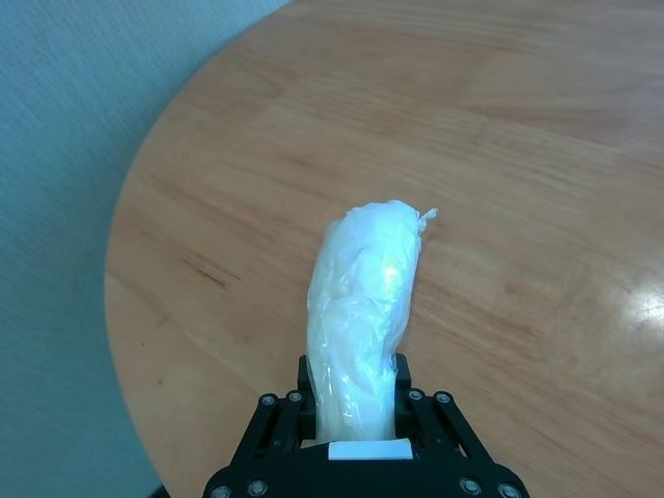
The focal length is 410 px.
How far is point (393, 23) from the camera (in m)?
0.366
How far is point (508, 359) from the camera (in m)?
0.183
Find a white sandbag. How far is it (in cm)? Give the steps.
Position in the image: (358, 300)
Edges: (308, 311), (403, 329)
Apparent size = sqrt((403 - 308)**2 + (329 - 311)**2) = 97 px
Physical size ~ 3.9 cm
Distance from the camera = focal length * physical size / apparent size = 410 * 3.9 / 97 = 16.5 cm
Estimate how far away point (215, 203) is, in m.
0.281
